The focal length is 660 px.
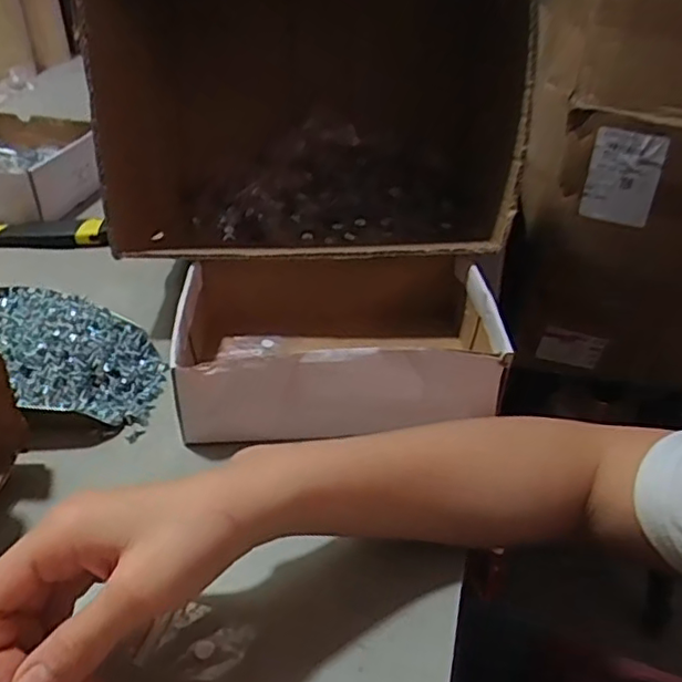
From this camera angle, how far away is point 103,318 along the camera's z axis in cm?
52.5

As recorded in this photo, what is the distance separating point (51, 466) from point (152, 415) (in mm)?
75

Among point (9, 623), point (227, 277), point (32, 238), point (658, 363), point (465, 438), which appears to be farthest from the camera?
point (658, 363)

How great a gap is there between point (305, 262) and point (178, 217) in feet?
0.61

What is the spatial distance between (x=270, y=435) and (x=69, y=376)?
155 mm

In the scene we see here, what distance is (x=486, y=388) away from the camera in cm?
44.7

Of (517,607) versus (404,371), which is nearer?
(404,371)

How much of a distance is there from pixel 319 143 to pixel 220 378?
358 mm

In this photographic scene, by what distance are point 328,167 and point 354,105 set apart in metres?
0.15

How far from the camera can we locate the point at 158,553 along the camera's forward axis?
27.7cm

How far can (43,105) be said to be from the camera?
1.17m

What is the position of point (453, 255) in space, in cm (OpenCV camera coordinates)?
(9.0, -6.9, 52.9)

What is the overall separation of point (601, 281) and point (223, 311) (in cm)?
49.3

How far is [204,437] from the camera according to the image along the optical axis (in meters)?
0.46

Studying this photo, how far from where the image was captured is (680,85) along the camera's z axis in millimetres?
657

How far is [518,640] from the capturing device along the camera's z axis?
64.3cm

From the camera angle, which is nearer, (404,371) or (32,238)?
(404,371)

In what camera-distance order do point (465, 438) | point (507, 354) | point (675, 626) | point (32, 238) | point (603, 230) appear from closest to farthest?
point (465, 438), point (507, 354), point (675, 626), point (32, 238), point (603, 230)

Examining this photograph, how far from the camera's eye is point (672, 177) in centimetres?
70.9

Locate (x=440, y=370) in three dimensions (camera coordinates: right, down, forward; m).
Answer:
(0.066, 0.020, 0.443)

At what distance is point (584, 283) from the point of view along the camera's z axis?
817mm

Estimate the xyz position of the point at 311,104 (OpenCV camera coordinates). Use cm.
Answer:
(-3.4, -27.5, 77.0)

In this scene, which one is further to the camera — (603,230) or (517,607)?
(603,230)
